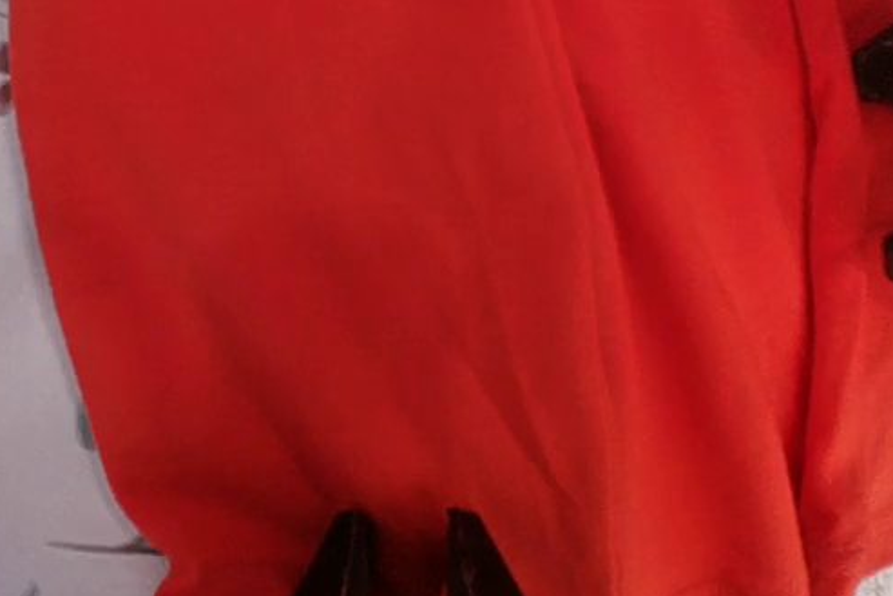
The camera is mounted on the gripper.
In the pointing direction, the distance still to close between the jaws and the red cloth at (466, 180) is 2.7 centimeters.
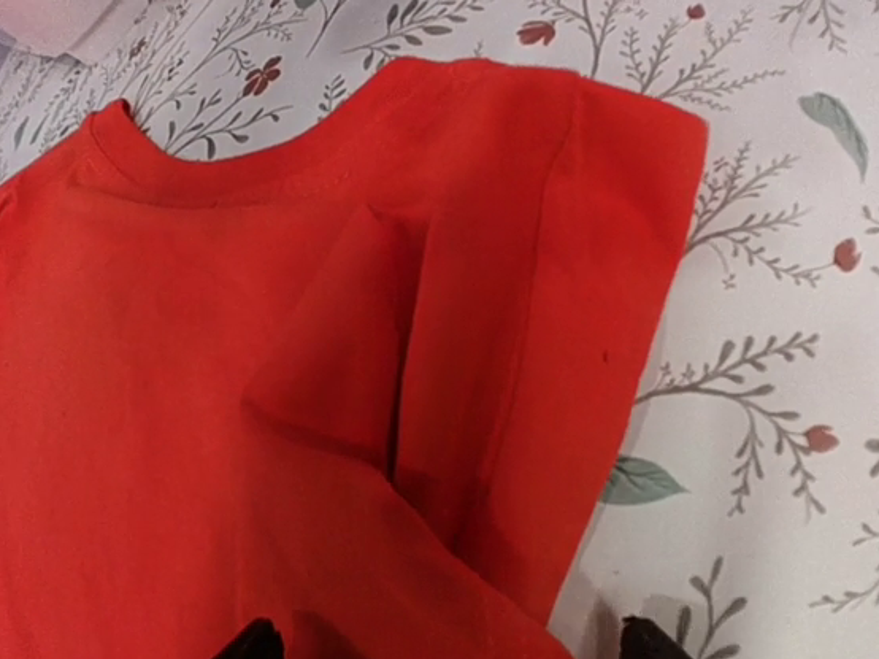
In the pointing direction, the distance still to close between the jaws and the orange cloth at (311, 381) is 3.5 centimeters.
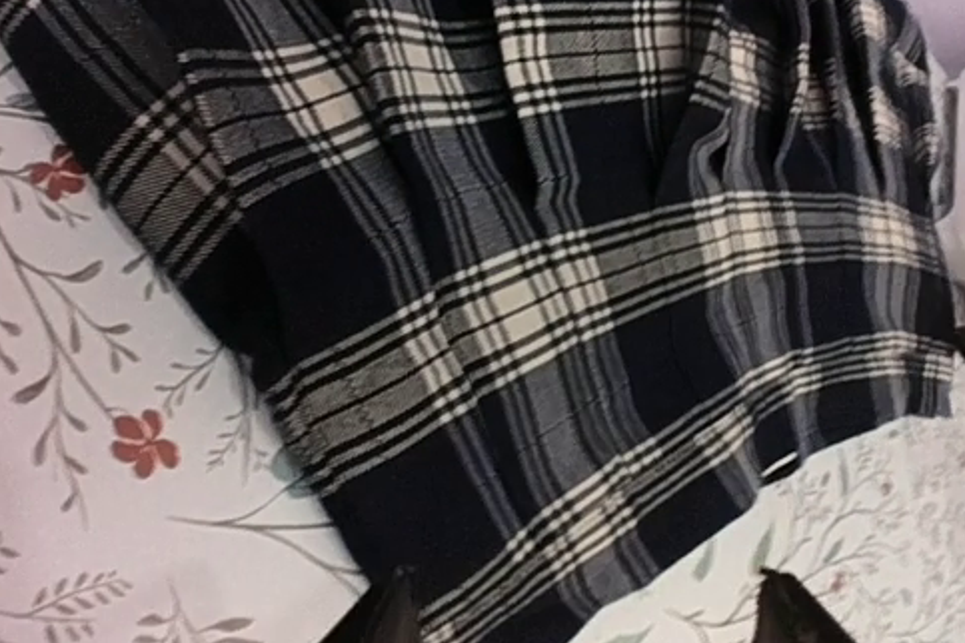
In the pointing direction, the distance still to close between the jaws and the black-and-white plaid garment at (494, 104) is 16.6 centimeters.
